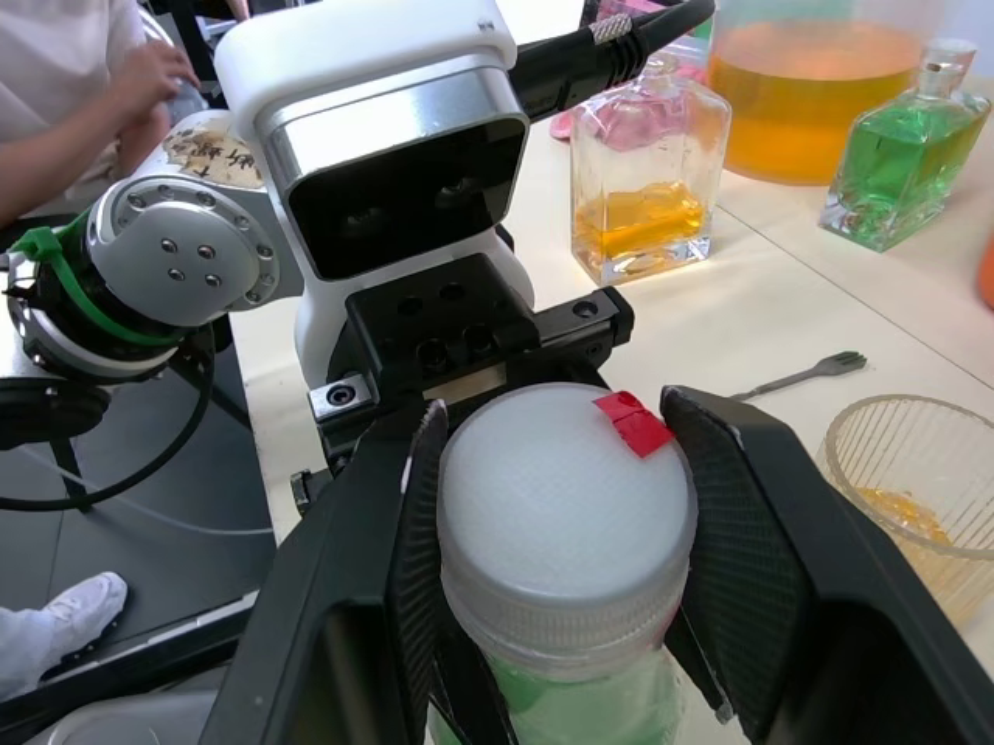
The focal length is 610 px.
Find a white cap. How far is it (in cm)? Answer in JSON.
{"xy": [566, 495], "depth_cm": 8.2}
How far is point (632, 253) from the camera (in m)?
0.432
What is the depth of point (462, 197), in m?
0.114
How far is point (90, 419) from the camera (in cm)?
26.5
